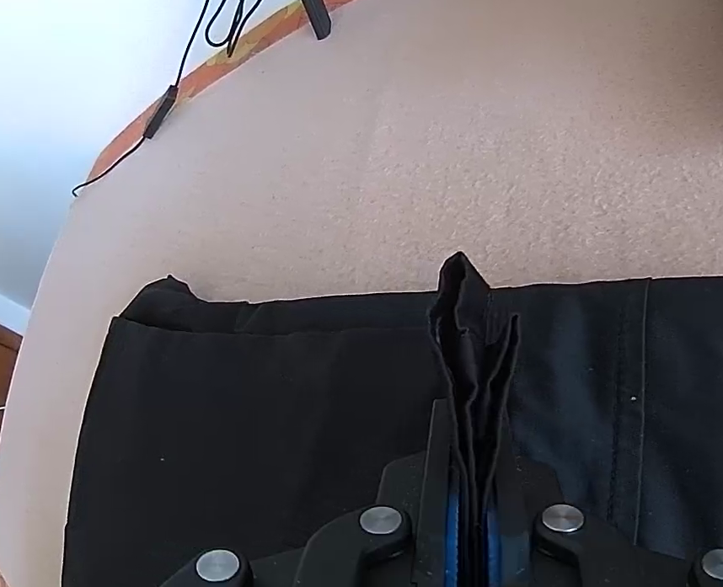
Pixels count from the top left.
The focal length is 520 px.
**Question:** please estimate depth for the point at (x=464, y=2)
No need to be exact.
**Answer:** 0.27m

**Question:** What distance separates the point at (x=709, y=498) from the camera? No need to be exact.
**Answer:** 0.10m

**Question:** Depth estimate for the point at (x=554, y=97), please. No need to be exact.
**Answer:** 0.20m

